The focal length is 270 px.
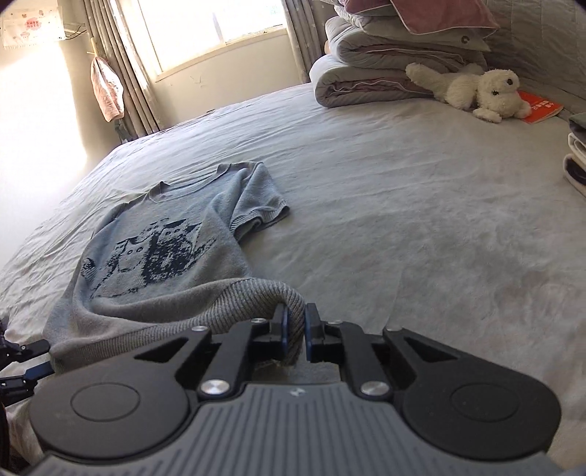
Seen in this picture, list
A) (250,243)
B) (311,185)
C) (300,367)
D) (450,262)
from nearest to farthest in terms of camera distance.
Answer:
(300,367), (450,262), (250,243), (311,185)

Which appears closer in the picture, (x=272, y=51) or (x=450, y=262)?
(x=450, y=262)

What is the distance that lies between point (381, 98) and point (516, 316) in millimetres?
756

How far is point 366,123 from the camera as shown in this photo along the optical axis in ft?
1.871

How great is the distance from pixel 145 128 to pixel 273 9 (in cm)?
172.1

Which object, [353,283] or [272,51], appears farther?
[272,51]

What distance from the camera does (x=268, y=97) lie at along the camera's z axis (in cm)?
126.7

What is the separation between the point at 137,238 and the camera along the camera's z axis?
1.367 feet

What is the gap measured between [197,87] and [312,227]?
2.609m

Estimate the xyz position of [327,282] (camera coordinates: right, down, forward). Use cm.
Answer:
(3.0, 3.5, 25.0)

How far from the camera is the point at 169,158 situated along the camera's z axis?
0.829 m

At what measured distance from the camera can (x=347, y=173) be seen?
1.349 feet

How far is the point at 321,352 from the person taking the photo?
0.093m

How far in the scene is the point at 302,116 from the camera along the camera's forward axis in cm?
76.1

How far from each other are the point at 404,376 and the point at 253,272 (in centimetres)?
23.4

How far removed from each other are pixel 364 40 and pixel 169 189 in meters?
0.663

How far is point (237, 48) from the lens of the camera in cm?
202.6

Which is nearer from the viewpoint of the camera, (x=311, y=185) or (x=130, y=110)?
(x=311, y=185)

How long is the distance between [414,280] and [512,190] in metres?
0.216

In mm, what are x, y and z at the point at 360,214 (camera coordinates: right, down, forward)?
(76, -34, 313)

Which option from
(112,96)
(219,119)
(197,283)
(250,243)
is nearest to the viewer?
(197,283)

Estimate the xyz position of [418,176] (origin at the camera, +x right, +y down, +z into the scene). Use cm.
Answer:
(17.6, -9.6, 35.3)

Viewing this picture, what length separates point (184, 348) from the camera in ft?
0.245
